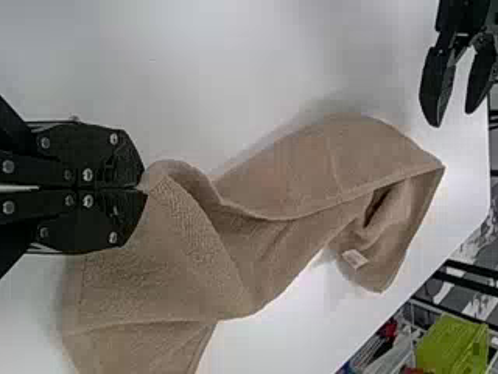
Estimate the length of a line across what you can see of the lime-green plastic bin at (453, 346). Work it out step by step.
True size ≈ 31.7 cm
Edges: (419, 344), (487, 344)
Size in the image = 487 - 419 = 68 px
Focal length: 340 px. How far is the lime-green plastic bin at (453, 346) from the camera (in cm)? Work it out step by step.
Distance from the camera = focal length · true size / size in the image = 340 · 31.7 / 68 = 158.5 cm
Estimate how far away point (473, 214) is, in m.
0.735
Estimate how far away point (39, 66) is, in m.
0.242
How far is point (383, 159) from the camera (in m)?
0.422
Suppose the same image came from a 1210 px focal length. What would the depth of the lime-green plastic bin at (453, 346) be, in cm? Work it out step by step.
Distance from the camera = focal length · true size / size in the image = 1210 · 31.7 / 68 = 564.1 cm
